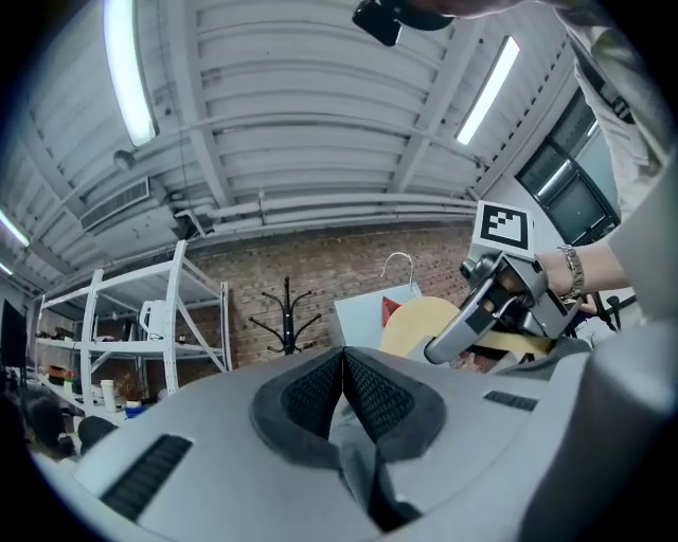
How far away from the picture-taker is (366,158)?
149.1cm

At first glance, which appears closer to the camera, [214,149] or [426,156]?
[214,149]

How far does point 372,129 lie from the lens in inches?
47.63

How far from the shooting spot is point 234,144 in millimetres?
974

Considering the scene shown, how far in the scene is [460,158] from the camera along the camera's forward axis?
1674 millimetres

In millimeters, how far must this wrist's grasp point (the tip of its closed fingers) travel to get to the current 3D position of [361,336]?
650

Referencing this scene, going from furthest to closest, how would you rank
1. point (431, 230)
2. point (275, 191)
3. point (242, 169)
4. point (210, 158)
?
point (431, 230)
point (275, 191)
point (242, 169)
point (210, 158)

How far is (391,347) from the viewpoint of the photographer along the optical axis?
16.3 cm

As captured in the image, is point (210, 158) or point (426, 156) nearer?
point (210, 158)

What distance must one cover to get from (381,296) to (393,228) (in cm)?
145.5

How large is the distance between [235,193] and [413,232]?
86.28 inches

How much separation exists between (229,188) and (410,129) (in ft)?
5.809

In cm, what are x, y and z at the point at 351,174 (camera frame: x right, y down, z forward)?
(10.5, -108.0, 163.0)

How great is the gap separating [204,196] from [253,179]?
51.1 cm

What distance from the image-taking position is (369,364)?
0.078 m

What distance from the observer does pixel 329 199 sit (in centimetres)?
138.8

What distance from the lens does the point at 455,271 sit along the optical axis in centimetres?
187.0

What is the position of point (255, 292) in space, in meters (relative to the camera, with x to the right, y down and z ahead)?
(-0.750, 0.195, 1.293)

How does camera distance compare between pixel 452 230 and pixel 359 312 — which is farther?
pixel 452 230

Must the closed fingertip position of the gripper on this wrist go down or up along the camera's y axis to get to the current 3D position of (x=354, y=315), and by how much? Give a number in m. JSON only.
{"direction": "down", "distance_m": 0.164}

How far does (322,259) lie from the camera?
157.3 cm

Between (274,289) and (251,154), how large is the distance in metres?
1.233

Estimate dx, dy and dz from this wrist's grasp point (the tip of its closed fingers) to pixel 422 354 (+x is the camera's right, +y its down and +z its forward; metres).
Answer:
(0.077, 0.036, 0.039)

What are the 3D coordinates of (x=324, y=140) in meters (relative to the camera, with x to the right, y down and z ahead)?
(-0.155, -1.185, 1.213)

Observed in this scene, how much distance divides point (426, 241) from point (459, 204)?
1007 mm

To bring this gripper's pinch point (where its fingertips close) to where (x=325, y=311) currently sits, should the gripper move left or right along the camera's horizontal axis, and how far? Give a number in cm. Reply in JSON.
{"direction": "left", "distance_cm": 14.5}

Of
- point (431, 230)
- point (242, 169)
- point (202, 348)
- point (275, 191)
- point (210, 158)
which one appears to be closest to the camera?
point (202, 348)
